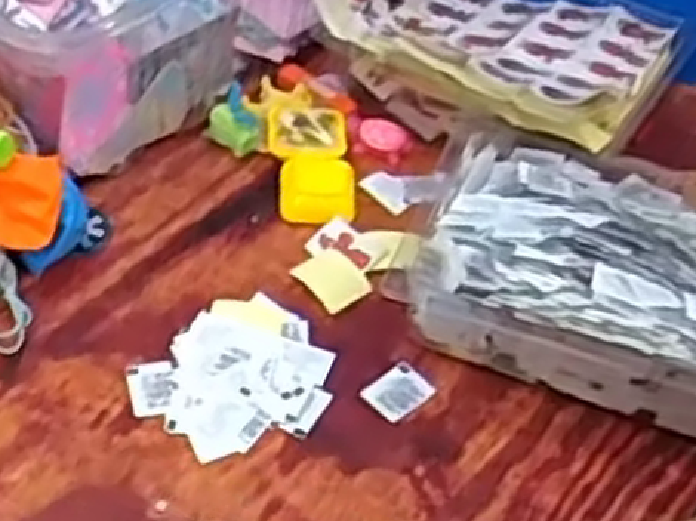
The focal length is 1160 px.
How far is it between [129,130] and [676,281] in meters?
0.326

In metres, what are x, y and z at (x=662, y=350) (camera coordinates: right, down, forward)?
(0.147, 0.042, 0.562)

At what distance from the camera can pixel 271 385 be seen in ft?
1.949

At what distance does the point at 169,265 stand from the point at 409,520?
20.5 cm

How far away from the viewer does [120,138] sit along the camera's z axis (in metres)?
0.699

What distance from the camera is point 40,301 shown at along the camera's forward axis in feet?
2.031

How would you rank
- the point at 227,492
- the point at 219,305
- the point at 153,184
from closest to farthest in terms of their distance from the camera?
the point at 227,492
the point at 219,305
the point at 153,184

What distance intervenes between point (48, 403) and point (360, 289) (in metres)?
0.184

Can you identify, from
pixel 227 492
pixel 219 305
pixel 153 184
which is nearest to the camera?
pixel 227 492

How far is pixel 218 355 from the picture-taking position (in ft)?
1.982

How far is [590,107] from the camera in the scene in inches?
26.39

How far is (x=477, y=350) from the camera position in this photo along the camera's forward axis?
61.1cm

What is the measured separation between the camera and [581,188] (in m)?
0.661

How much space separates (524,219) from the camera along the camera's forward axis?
0.615 metres

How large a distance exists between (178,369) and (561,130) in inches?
9.93

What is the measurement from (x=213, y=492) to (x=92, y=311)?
0.438 feet

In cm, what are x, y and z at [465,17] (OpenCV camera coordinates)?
(7.6, -16.0, 77.8)

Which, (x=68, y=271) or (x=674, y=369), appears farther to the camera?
(x=68, y=271)

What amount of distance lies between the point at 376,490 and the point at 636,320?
14.7 cm

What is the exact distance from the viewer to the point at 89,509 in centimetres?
53.2

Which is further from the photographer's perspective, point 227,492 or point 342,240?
point 342,240

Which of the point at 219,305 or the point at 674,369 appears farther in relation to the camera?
the point at 219,305

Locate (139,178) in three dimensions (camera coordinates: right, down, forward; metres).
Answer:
(-0.127, -0.050, 0.700)
